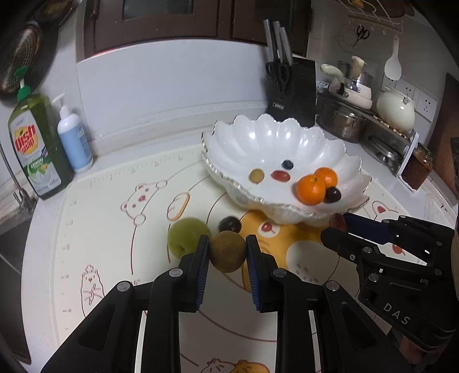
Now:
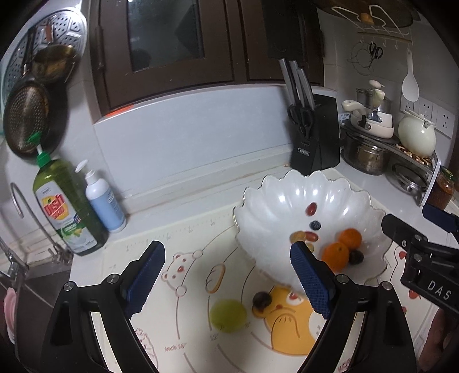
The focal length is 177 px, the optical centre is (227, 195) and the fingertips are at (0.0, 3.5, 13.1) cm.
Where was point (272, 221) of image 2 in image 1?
[241, 155]
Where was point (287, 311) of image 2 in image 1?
[260, 243]
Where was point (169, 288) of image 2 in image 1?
[128, 218]
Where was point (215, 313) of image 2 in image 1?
[174, 233]
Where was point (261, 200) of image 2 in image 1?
[231, 134]
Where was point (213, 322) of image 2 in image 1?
[171, 247]
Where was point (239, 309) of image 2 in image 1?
[202, 229]
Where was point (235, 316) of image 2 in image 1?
[197, 235]
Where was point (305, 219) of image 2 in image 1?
[277, 157]
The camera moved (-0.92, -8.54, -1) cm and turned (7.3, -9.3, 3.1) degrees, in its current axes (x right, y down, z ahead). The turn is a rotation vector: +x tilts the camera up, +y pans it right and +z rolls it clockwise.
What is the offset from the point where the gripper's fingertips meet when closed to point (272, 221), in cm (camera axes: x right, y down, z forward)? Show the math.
Same point in image 1: (241, 155)
Lens distortion: small
Without the rotation = (241, 155) rotated by (-7.3, 9.3, -3.1) degrees = (268, 176)
Shift in y = 176 - 221 = -45 px
Pixels from centre = 176 - 195 = -19 px
Depth = (focal length · move down - pixels from centre · move ahead) / shift = (177 · (-8.54) - (-19) · (-1)) / (-45) = (-1511.58 - 19) / (-45) = -1530.58 / (-45) = 34.0 cm
Right of the camera ≈ 9.0 cm
Down from the camera ≈ 5.3 cm
Offset = (right, down, depth) - fingertips = (9.0, 5.3, 34.0) - (0.0, 3.5, 13.1) = (9.0, 1.8, 20.9) cm
Would the fingertips close on that exact spot? no
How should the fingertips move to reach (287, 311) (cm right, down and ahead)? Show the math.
Same point in image 1: (260, 243)
Lens distortion: too large to triangulate
Estimated depth ≈ 20.5 cm
Right of the camera ≈ 8.8 cm
Down from the camera ≈ 16.9 cm
Offset = (right, down, depth) - fingertips = (8.8, 16.9, 20.5) - (0.0, 3.5, 13.1) = (8.8, 13.4, 7.4) cm
Would the fingertips close on that exact spot? no
